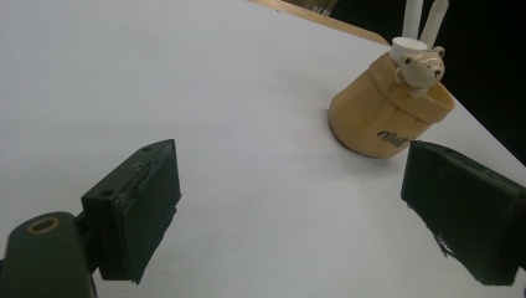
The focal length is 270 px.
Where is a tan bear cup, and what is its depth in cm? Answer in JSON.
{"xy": [395, 101], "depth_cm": 21.3}
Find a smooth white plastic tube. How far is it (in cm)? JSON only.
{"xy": [410, 20], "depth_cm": 22.9}
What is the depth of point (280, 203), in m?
0.18
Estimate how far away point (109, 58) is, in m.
0.19
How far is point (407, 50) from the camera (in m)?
0.21
